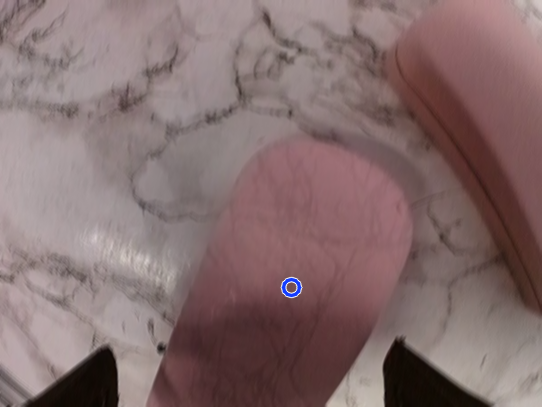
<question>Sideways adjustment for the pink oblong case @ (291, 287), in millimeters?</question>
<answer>right by 12</answer>
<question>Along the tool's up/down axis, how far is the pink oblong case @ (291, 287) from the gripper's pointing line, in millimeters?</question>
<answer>up by 29</answer>
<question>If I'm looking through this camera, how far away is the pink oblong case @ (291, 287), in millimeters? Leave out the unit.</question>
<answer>89</answer>
